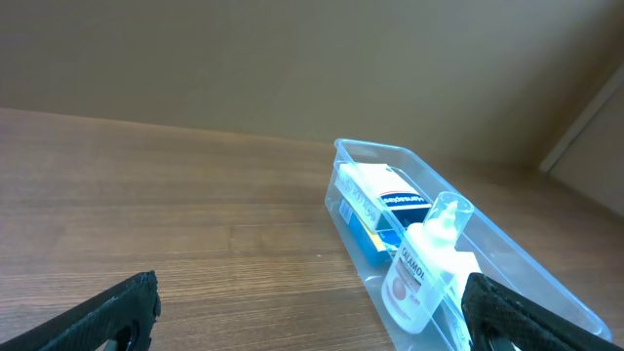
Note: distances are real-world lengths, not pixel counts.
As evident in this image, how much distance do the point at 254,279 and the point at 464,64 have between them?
62.3cm

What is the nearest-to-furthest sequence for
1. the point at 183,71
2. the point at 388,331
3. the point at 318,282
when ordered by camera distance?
the point at 388,331 < the point at 318,282 < the point at 183,71

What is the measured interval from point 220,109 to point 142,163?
17.9cm

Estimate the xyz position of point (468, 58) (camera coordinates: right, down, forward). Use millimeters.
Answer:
(330, -250, 667)

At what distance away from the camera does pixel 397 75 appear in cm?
63.8

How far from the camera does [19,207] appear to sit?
0.320 m

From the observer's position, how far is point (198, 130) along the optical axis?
578 mm

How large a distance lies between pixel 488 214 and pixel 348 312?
0.402 meters

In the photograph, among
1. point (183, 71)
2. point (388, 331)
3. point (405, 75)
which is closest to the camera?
point (388, 331)

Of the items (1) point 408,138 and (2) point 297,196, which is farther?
(1) point 408,138

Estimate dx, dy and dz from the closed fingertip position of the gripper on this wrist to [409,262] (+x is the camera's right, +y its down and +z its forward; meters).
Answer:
(0.085, 0.042, 0.182)

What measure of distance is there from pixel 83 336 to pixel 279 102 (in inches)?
21.98

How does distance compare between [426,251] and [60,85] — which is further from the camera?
[60,85]

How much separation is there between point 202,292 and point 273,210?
15.9 cm

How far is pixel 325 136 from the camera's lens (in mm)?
668

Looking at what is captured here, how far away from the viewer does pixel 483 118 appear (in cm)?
77.5

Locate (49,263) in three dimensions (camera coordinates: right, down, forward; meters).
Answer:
(-0.231, 0.076, 0.275)

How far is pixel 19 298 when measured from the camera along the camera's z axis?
24.3cm

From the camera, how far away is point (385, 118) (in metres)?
0.689

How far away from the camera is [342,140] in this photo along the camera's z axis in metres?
0.437

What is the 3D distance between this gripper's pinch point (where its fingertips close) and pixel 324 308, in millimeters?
236

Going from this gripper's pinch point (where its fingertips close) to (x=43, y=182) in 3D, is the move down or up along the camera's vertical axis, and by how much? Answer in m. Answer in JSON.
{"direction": "up", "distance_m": 0.027}

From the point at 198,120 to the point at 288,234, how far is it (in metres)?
0.303

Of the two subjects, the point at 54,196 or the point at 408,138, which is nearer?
the point at 54,196

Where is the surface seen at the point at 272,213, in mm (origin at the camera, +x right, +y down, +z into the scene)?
(-54, 48, 422)

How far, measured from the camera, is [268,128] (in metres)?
0.619

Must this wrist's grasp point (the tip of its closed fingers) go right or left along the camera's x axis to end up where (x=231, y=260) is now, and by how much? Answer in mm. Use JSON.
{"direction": "left", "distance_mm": 85}
